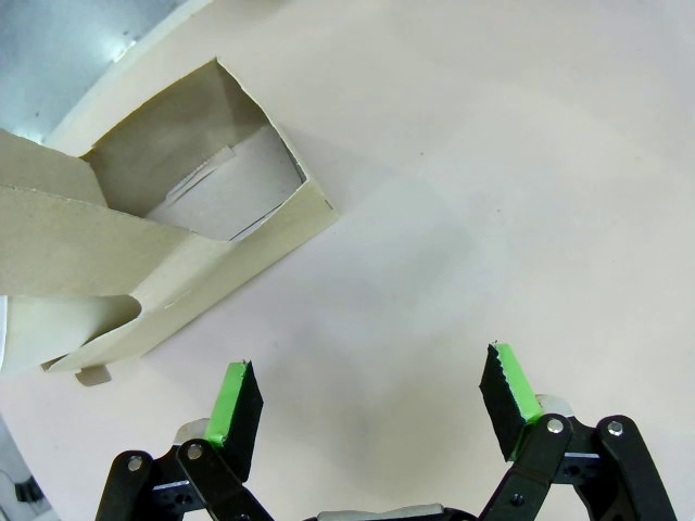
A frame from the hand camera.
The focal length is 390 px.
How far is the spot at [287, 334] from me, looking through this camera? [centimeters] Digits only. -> 24.6
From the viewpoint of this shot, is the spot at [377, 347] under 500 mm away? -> yes
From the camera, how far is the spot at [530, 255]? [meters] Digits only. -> 0.227
